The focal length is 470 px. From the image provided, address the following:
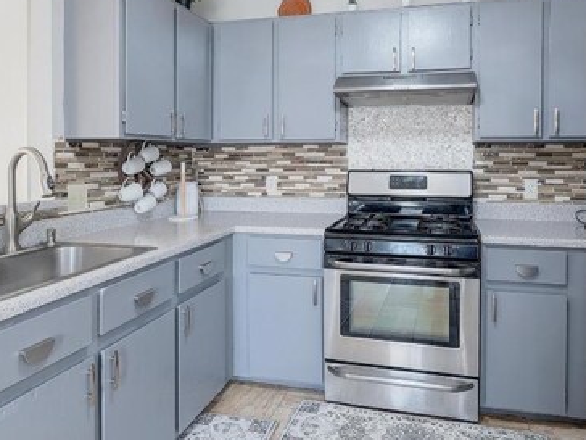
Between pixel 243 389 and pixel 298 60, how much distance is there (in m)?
1.88

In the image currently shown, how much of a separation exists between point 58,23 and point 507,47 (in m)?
2.21

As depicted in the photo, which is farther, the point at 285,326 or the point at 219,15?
the point at 219,15

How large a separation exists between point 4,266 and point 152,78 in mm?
1076

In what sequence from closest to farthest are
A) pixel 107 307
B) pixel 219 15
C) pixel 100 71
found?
pixel 107 307 → pixel 100 71 → pixel 219 15

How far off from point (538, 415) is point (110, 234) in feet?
7.29

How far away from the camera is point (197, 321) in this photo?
7.30ft

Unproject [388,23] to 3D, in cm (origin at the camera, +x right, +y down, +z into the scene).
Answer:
(54, -110, 255)

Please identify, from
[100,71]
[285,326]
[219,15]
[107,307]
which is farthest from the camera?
[219,15]

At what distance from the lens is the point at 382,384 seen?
2.34 metres

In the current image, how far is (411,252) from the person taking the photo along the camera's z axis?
2.21 meters

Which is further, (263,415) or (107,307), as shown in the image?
(263,415)

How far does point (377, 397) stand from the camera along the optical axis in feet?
7.72

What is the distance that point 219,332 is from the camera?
2.47 meters

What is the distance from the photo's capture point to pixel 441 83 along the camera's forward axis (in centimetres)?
232

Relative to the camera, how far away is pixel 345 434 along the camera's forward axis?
2202 millimetres

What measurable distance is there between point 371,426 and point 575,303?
3.60 feet

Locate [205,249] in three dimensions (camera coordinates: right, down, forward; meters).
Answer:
(-0.40, 0.13, 2.28)

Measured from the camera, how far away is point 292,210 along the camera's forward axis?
3.09 m

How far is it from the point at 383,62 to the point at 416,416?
6.09ft

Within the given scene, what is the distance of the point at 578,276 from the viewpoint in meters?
2.09

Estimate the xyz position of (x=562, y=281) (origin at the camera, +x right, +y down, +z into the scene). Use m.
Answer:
(1.24, 0.28, 2.10)
